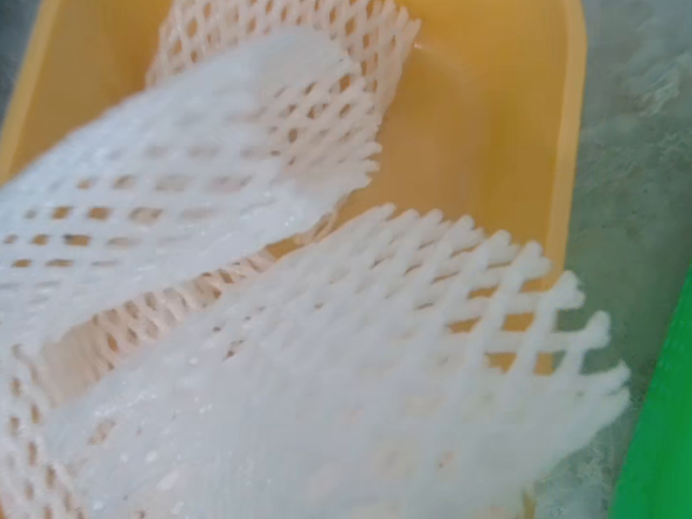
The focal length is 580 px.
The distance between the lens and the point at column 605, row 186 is 24.5 centimeters.
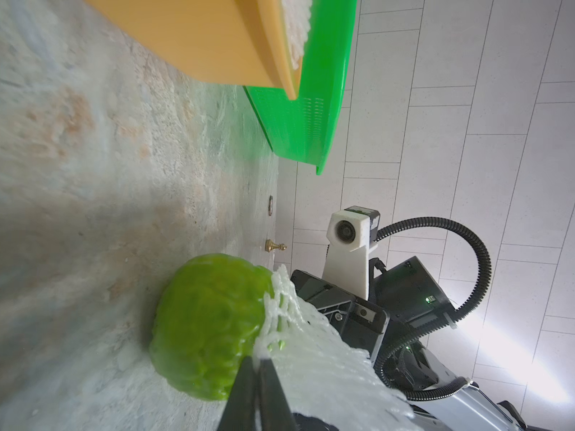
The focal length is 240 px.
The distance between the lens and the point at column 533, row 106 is 59.0 centimeters.
